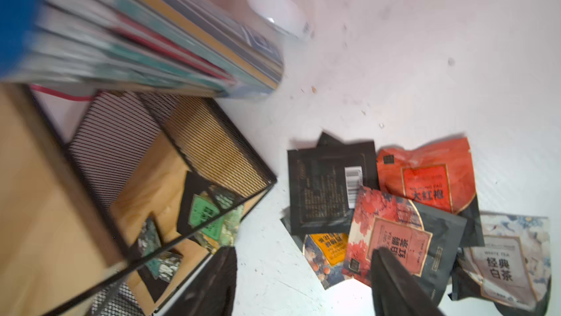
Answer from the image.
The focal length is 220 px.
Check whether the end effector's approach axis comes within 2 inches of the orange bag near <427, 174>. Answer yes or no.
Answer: No
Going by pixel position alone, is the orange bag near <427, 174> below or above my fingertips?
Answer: The orange bag near <427, 174> appears above the fingertips in the image.
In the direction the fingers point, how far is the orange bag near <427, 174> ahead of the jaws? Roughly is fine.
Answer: Around 4 inches forward.
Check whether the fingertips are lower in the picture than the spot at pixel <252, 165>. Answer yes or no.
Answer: Yes.
